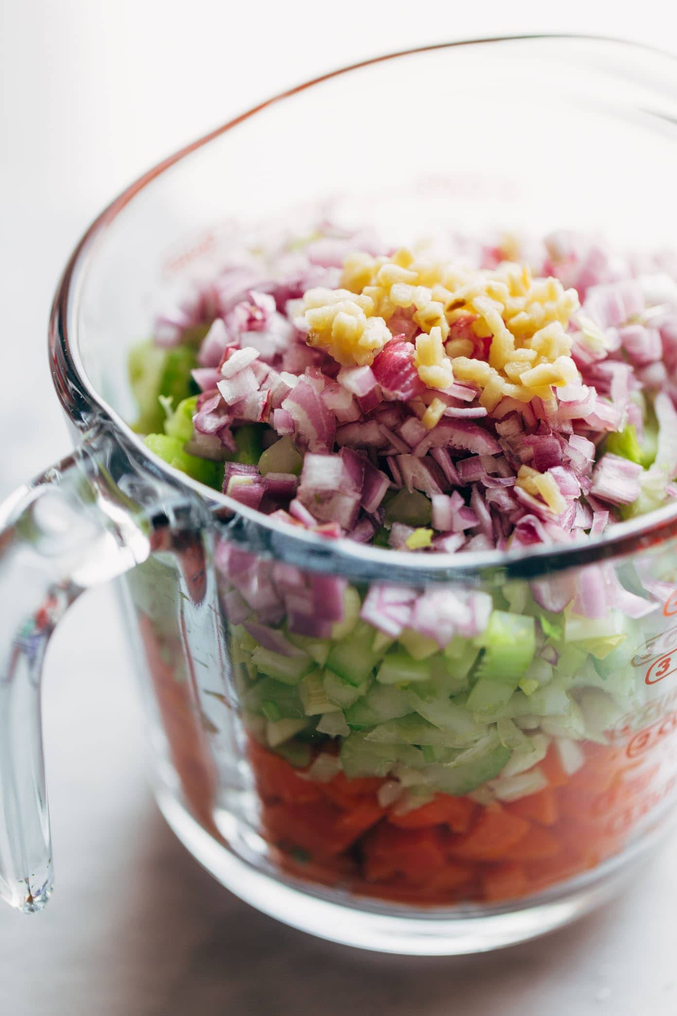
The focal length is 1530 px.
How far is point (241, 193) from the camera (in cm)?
43.3
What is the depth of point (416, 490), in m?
0.318
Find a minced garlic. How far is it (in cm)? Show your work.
Position in the image: (441, 308)
Edge pixels: (304, 296), (569, 344)
Size in pixels = √((569 − 304)² + (344 − 296)²) = 269 px
Physical size ≈ 5.8 cm
Depth = focal length × physical size ÷ size in pixels = 1530 × 5.8 ÷ 269 = 33.0 cm
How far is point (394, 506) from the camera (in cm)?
31.8
